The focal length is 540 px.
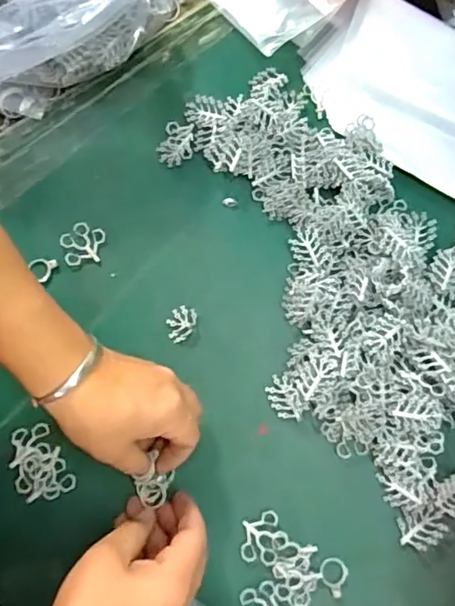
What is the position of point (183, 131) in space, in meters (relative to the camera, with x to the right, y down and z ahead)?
(-0.039, -0.152, 0.460)

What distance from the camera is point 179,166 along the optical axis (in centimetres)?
45.7

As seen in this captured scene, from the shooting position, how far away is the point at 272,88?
46.1cm

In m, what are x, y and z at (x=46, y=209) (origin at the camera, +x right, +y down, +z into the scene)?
(-0.151, -0.080, 0.448)

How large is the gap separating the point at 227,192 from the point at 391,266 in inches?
5.91

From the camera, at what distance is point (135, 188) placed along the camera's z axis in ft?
1.498

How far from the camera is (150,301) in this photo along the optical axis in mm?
442

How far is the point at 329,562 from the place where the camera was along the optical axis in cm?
42.2

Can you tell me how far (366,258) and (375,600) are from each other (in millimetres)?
256

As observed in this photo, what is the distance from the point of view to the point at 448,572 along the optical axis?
0.426 m

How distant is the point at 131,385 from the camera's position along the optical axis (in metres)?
0.353

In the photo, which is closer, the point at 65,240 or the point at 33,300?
the point at 33,300

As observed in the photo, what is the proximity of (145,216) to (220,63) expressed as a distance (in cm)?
16.2

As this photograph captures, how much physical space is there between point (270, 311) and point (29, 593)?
264 millimetres

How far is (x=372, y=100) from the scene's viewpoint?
1.453ft

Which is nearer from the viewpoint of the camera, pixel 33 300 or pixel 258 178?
pixel 33 300

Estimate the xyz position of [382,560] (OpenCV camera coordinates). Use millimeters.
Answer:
(117, 191, 426)

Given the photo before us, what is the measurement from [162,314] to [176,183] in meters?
0.113

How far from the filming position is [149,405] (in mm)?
352

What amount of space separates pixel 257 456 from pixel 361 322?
0.132 m
